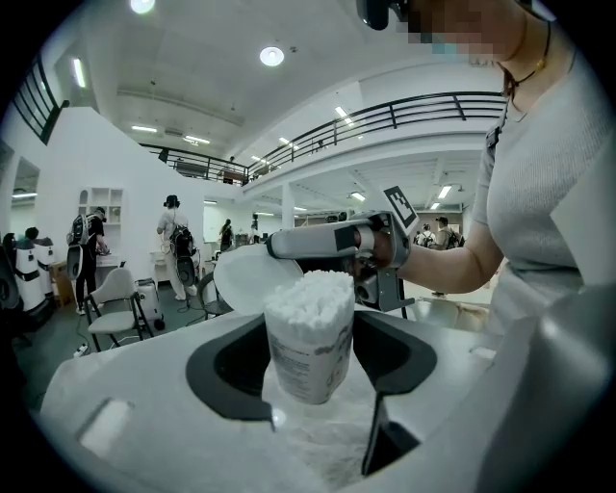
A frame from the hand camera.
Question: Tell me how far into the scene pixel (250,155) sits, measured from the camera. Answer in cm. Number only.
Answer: 725.9

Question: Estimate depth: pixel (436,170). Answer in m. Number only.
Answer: 2.308

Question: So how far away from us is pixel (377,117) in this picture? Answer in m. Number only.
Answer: 2.295

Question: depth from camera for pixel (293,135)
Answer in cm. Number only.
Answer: 585.8

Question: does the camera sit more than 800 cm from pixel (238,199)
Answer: nope

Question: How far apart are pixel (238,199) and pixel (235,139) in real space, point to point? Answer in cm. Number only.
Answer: 357.2

